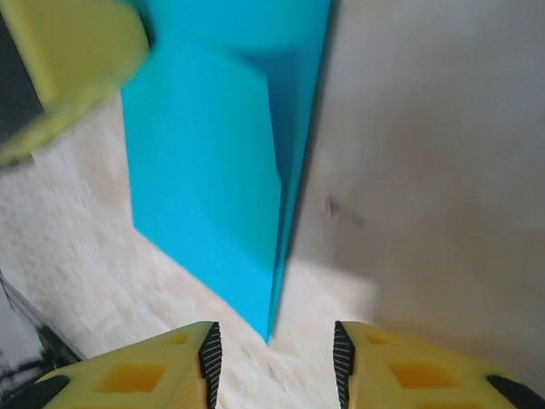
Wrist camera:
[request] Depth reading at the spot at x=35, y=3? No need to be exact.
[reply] 9 centimetres
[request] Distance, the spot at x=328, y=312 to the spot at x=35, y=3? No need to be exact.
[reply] 12 centimetres
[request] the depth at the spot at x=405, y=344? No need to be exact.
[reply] 7 centimetres
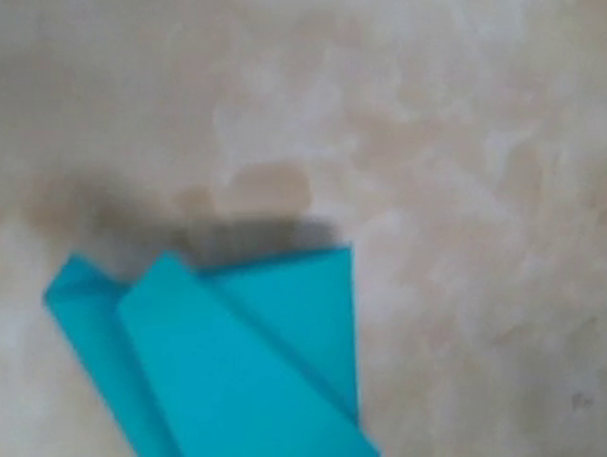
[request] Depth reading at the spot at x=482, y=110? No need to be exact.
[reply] 24 centimetres
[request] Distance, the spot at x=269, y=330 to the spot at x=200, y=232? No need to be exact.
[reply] 3 centimetres
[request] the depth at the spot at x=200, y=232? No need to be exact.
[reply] 18 centimetres
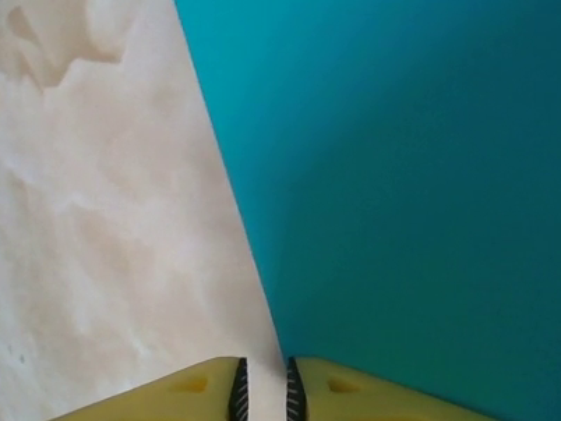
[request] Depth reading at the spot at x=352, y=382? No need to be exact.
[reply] 8 centimetres
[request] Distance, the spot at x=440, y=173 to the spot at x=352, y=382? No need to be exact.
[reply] 4 centimetres
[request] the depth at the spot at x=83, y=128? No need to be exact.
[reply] 12 centimetres
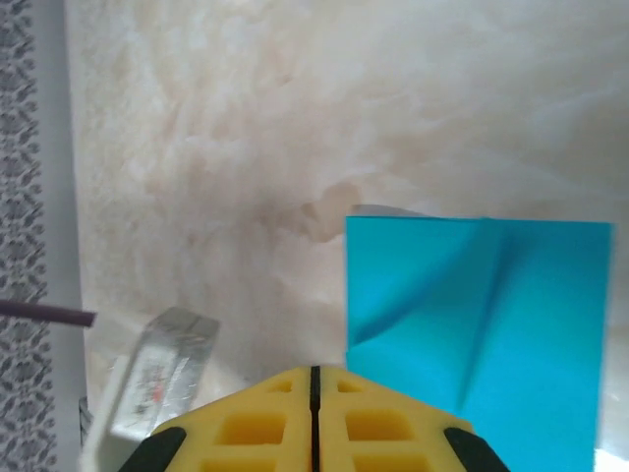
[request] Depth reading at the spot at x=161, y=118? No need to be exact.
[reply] 32 centimetres
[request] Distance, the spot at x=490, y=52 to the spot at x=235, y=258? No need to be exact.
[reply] 18 centimetres
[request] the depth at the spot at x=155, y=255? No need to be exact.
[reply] 34 centimetres
